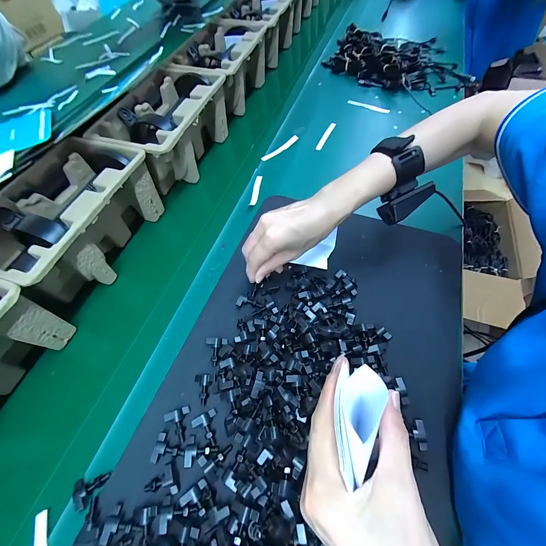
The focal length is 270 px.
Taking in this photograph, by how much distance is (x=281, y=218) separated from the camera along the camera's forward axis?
287 mm

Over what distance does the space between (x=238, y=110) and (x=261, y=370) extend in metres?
0.550

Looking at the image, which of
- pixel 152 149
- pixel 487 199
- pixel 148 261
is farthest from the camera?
pixel 487 199

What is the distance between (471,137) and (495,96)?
0.051 metres

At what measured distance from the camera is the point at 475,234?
3.399 ft

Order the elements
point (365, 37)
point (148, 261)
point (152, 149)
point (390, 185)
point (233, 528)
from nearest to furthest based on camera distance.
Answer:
1. point (233, 528)
2. point (390, 185)
3. point (152, 149)
4. point (148, 261)
5. point (365, 37)

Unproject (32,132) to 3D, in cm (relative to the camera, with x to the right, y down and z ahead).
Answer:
(-51.6, -30.2, 57.1)

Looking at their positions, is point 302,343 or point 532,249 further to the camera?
point 532,249

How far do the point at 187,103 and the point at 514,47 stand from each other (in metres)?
1.103

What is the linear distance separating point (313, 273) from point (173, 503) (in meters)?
0.283

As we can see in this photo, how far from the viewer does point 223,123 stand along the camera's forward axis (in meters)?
0.515

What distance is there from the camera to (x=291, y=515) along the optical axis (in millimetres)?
229

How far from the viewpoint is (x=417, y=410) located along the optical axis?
280mm

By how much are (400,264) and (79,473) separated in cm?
45.5

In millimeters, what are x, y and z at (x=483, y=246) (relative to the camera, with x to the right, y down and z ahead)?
(796, -99, 1005)

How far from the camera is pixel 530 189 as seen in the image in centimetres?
24.4

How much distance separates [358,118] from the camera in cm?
55.1

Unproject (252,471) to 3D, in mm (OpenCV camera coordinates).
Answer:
(-18, 182, 244)

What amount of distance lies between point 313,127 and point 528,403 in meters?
0.520

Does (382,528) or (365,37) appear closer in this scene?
(382,528)

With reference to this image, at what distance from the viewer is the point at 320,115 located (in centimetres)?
54.4

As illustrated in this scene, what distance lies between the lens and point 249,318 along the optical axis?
0.338 metres

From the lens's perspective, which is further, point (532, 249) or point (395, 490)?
point (532, 249)
